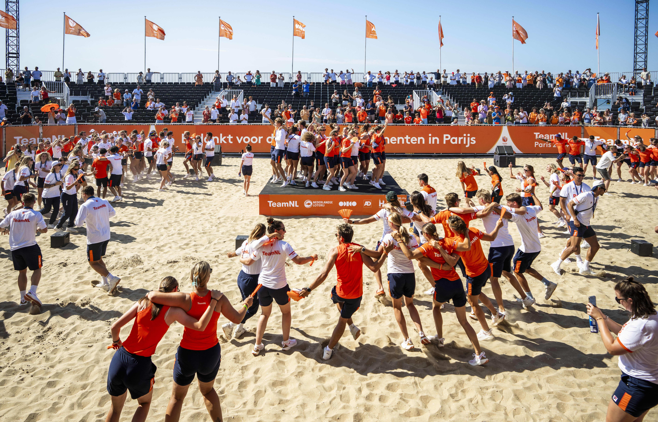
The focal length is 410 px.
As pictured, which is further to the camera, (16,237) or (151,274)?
(151,274)

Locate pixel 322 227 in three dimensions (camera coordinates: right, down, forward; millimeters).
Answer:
(-153, 401, 9695)

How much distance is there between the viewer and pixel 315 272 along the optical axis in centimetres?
725

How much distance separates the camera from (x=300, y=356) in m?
5.02

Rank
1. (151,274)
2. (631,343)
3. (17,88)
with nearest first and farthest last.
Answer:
1. (631,343)
2. (151,274)
3. (17,88)

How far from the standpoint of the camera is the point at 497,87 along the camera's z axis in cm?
2720

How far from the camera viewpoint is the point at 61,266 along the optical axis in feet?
24.8

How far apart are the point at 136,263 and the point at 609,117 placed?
902 inches

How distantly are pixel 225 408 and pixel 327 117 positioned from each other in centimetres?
1886

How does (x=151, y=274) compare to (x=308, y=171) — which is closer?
(x=151, y=274)

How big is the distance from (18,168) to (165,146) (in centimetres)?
439

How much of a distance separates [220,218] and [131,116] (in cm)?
1530

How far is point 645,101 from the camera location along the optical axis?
24344mm

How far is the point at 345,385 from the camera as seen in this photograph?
452 centimetres

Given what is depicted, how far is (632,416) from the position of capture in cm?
325

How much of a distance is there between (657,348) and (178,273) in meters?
6.65

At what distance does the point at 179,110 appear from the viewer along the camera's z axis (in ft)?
74.8

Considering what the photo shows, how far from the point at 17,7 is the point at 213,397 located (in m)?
34.0

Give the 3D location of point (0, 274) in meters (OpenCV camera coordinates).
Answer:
(-5.79, 1.13, 7.20)

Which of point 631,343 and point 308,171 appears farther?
point 308,171

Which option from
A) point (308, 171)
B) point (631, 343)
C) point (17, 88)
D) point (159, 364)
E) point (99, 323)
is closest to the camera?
point (631, 343)

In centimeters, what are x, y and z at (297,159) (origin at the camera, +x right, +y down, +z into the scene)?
(-88, -146, 1157)

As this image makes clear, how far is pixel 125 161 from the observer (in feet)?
47.0
